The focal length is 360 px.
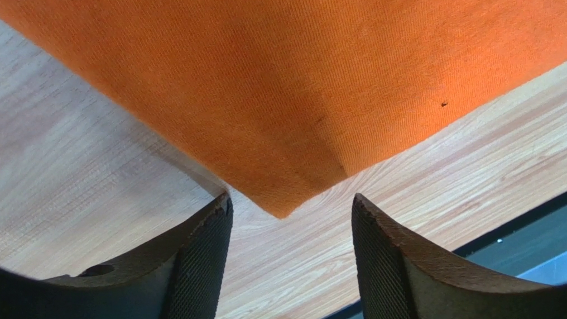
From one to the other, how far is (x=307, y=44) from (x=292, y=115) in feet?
0.090

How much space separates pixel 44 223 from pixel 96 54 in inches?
2.96

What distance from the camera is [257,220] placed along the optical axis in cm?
17.0

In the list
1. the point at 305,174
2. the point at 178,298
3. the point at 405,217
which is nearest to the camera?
the point at 178,298

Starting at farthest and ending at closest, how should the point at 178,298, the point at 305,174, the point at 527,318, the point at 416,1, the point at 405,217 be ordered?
1. the point at 405,217
2. the point at 305,174
3. the point at 416,1
4. the point at 178,298
5. the point at 527,318

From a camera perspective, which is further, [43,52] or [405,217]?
[405,217]

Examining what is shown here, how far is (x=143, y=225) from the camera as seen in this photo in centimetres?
14.9

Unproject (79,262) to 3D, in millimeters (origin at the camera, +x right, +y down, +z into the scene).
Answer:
(-86, 43, 154)

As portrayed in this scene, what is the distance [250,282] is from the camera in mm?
215

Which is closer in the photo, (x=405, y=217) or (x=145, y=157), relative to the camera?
(x=145, y=157)

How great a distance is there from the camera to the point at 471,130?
167 millimetres

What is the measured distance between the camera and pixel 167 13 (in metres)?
0.086

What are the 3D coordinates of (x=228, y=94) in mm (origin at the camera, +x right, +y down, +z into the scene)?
(-16, -19, 107)

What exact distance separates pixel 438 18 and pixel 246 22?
6.0 centimetres

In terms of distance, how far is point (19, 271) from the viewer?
14.7 cm

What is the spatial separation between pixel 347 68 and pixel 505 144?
0.122 m

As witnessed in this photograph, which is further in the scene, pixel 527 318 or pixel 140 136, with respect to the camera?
pixel 140 136

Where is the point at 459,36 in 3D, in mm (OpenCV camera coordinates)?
(57, -40, 116)

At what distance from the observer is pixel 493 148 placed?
0.602 feet

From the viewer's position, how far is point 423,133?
149mm

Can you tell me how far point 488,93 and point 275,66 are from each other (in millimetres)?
92

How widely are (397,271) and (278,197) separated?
0.246ft

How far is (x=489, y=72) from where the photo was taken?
0.132 metres
